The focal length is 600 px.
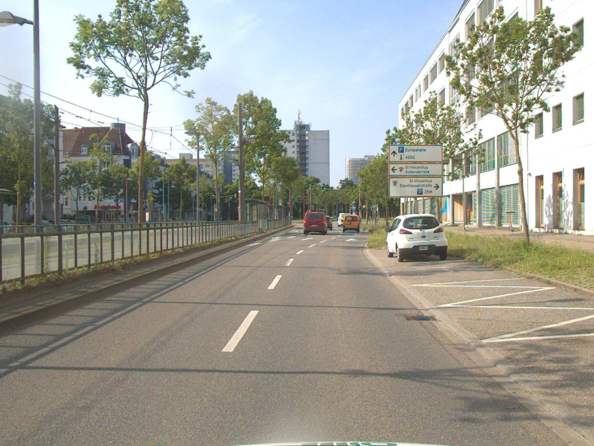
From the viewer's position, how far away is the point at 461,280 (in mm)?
13948

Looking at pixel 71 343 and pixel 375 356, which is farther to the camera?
pixel 71 343

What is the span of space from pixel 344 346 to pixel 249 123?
39055mm

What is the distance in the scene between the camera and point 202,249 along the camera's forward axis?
23.8 m

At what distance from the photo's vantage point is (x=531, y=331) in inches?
308

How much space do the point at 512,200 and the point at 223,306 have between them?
34334mm

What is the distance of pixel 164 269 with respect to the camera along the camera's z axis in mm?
15835

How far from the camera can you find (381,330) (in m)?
8.35

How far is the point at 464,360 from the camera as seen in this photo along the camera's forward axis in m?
6.57

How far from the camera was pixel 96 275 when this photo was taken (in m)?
12.8

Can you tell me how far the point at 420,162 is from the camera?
30002 mm

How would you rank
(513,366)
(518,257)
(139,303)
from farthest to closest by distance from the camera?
(518,257)
(139,303)
(513,366)

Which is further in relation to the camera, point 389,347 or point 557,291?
point 557,291

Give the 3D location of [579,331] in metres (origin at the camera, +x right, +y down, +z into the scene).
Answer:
(3.68, 1.34, 7.68)

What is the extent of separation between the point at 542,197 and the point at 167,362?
107ft

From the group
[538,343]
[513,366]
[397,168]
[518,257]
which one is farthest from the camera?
[397,168]

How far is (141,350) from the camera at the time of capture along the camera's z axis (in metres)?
6.96

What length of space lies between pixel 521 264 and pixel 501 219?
29486 mm

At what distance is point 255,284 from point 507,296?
5.39 metres

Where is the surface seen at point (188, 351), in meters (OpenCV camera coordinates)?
(-1.22, 1.39, 6.85)

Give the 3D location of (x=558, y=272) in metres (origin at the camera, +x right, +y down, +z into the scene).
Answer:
(5.84, 1.06, 13.19)

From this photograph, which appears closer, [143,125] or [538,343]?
[538,343]

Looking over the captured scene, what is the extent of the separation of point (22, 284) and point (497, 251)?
1366 centimetres
